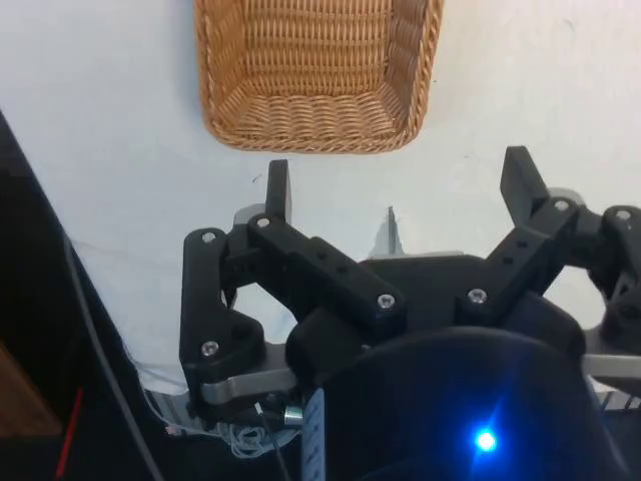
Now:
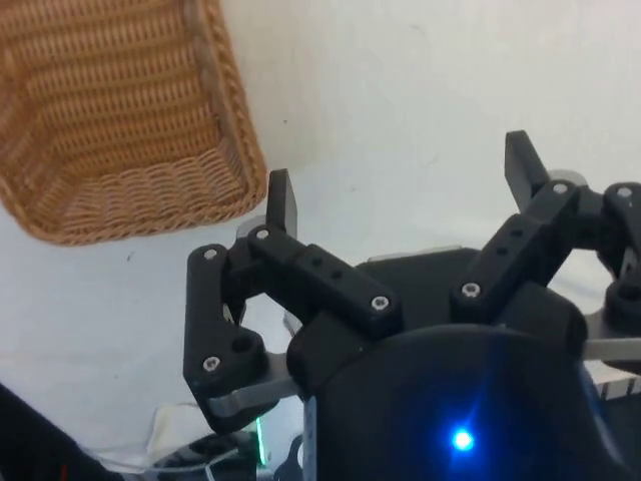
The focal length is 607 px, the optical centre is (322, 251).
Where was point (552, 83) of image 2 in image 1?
out of view
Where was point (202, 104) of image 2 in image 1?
[379, 50]
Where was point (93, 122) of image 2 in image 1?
[284, 46]
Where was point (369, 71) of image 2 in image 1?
[519, 51]
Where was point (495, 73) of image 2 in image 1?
[618, 77]
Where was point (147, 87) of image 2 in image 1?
[341, 24]
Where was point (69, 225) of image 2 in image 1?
[241, 130]
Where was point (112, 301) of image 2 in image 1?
[224, 217]
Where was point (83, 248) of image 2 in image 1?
[221, 161]
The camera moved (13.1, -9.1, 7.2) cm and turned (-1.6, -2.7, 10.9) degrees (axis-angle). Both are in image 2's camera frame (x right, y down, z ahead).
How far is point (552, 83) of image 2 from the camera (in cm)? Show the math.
Same point in image 1: out of view, so can't triangulate
Depth by eye ≈ 51.0 cm
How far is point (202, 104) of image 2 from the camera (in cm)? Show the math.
Same point in image 1: (379, 50)
Lens distortion: small
Corrected for the turn = (379, 50) rotated by (1.6, 2.7, -10.9) degrees = (367, 20)
Disparity in x = 367 − 202 = 165 px
Pixels from centre = 367 − 322 = 45 px
Depth = (focal length × move right − pixels from centre × move ahead) / disparity = (607 × 13.1 − 45 × 7.2) / 165 = (7951.7 − 324) / 165 = 7627.7 / 165 = 46.2 cm
